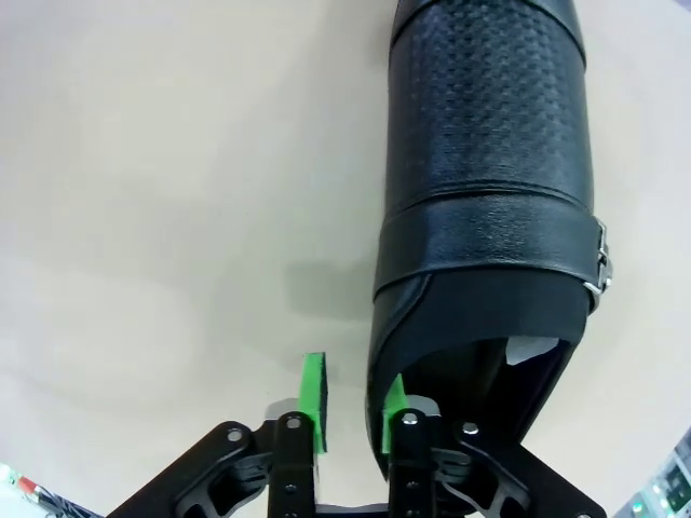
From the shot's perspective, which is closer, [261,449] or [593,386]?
[261,449]

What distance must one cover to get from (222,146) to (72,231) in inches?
4.44

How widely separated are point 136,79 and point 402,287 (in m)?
0.162

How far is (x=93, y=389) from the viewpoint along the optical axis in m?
0.248

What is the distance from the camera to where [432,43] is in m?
0.115

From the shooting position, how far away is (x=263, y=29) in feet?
0.494

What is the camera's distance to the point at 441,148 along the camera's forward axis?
11.4cm

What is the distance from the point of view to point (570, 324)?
0.097 m

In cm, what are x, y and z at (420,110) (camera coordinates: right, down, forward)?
(2.5, -5.1, 12.0)

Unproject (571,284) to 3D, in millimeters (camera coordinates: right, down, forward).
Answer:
(64, 5, 99)

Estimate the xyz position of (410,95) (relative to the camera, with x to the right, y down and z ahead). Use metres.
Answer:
(0.023, -0.058, 0.124)

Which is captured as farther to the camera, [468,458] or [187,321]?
[187,321]

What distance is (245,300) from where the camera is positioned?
0.681 ft

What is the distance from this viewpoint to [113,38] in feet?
0.493

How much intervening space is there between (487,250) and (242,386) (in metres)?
0.186

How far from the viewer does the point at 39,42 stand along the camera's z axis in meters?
0.147

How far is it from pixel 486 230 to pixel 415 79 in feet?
0.193

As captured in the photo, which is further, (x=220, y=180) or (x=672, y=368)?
(x=672, y=368)

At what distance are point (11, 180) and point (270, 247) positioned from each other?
183 mm

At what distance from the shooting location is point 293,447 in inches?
3.58

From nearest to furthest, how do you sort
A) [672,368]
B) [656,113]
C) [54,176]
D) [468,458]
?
1. [468,458]
2. [656,113]
3. [54,176]
4. [672,368]

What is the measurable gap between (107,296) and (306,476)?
19.2 cm

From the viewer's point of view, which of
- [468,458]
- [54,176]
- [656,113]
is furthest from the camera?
[54,176]
